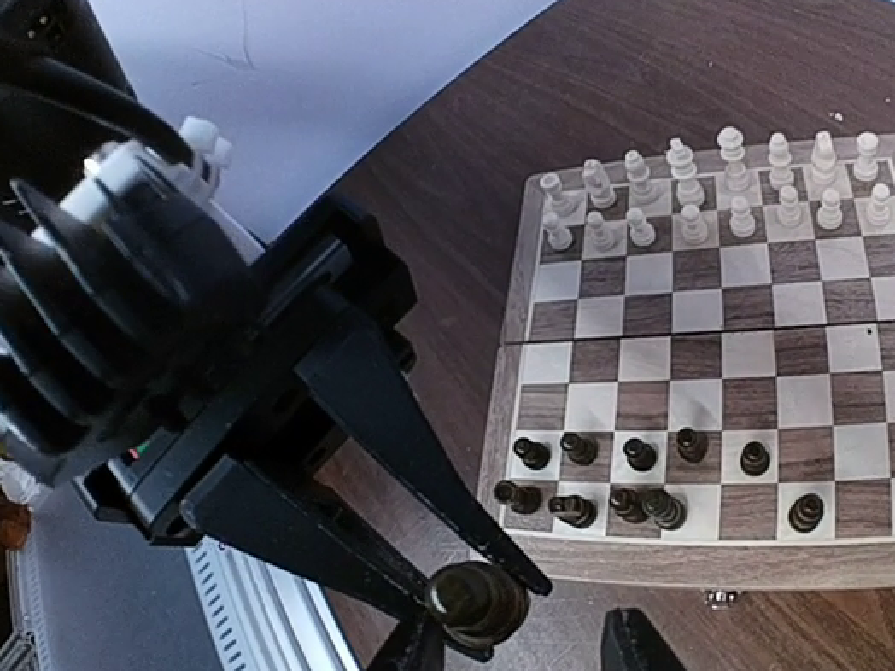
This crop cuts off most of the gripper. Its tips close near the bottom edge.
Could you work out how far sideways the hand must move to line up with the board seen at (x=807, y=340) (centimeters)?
Roughly 16.2 cm to the right.
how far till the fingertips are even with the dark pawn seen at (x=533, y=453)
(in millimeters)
Roughly 201 mm ahead of the tips.
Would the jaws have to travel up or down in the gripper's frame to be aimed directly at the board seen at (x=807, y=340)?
Shift down.
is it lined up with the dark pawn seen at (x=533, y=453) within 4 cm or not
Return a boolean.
False
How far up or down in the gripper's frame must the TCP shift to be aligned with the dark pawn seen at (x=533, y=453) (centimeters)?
It's 10.5 cm down.
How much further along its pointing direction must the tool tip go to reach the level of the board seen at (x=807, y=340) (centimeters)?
It's 20.6 cm.
